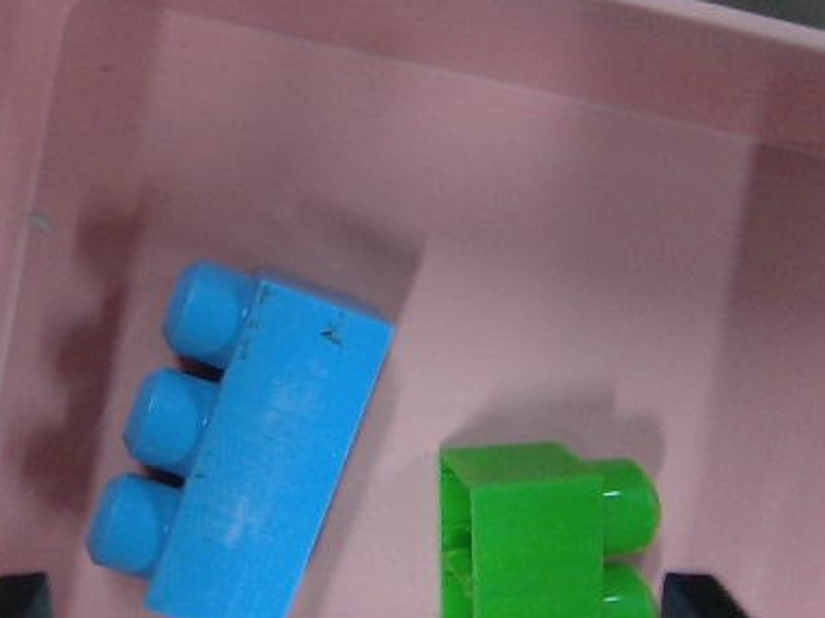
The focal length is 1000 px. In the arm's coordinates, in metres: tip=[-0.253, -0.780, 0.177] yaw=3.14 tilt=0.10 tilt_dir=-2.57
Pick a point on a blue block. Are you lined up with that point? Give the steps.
Blue block: at (253, 444)
Where the gripper would land: (298, 411)
Error right in the picture ≈ -0.013 m
Error up in the picture ≈ -0.009 m
Picture right, in the arm's axes = (cos(yaw), sin(yaw)) = (cos(3.14), sin(3.14)) = (-1.000, 0.002)
Picture up, in the arm's axes = (-sin(yaw), cos(yaw)) = (-0.002, -1.000)
Move = error right * picture right + error up * picture up = -0.013 * (-1.000, 0.002) + (-0.009) * (-0.002, -1.000) = (0.013, 0.009) m
New position = tip + move = (-0.253, -0.780) + (0.013, 0.009) = (-0.240, -0.771) m
Length of the move = sqrt(0.013^2 + 0.009^2) = 0.016 m
Lined up (within 0.02 m)? 0.016 < 0.02, so yes
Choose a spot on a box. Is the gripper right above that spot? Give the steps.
Box: at (655, 229)
Where the gripper would land: (298, 411)
Error right in the picture ≈ 0.119 m
Error up in the picture ≈ 0.045 m
Picture right, in the arm's axes = (cos(yaw), sin(yaw)) = (cos(3.14), sin(3.14)) = (-1.000, 0.002)
Picture up, in the arm's axes = (-sin(yaw), cos(yaw)) = (-0.002, -1.000)
Move = error right * picture right + error up * picture up = 0.119 * (-1.000, 0.002) + 0.045 * (-0.002, -1.000) = (-0.119, -0.045) m
New position = tip + move = (-0.253, -0.780) + (-0.119, -0.045) = (-0.372, -0.825) m
Length of the move = sqrt((-0.119)^2 + (-0.045)^2) = 0.127 m
Lined up (within 0.02 m)? 0.127 >= 0.02, so no
